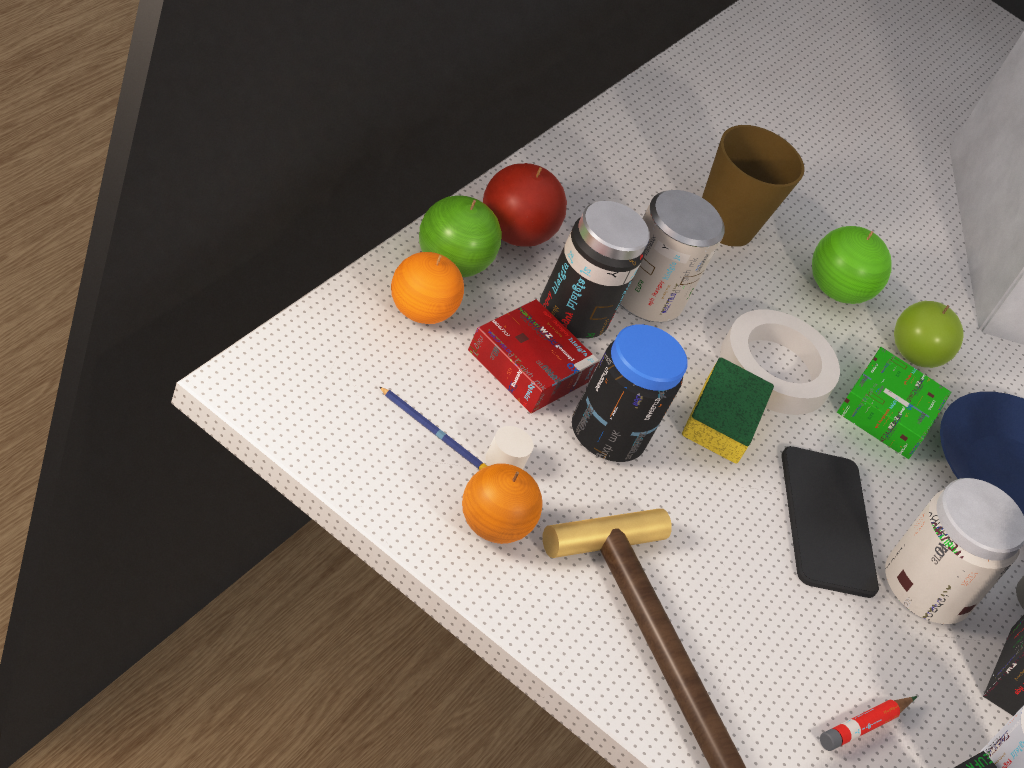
Depth of the box near column 894, row 402 from the viewer, in cm? 172
Depth of the cup near column 744, row 192 from the viewer, in cm? 179
Depth of the phone near column 829, row 522 from the viewer, in cm? 162
Depth of the jar near column 956, row 551 from the viewer, in cm? 152
